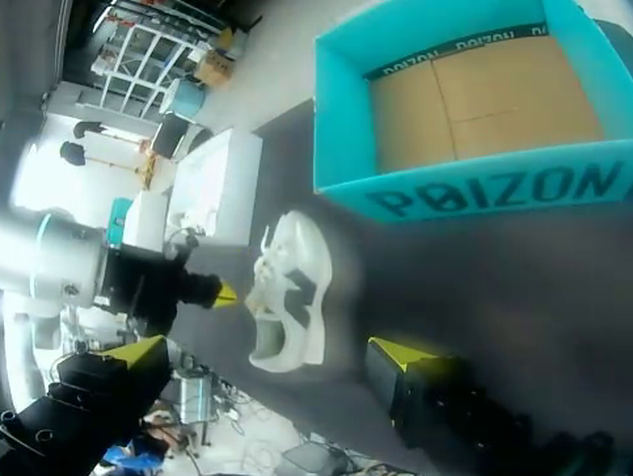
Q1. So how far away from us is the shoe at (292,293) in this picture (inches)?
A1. about 17.3 in

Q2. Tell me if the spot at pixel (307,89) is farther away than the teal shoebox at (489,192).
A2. yep

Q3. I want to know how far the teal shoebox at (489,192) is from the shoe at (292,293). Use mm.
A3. about 322 mm

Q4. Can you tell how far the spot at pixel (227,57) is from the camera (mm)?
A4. about 2754 mm

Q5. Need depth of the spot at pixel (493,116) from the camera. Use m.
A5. about 0.315 m

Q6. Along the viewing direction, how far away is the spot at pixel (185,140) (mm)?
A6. about 1620 mm

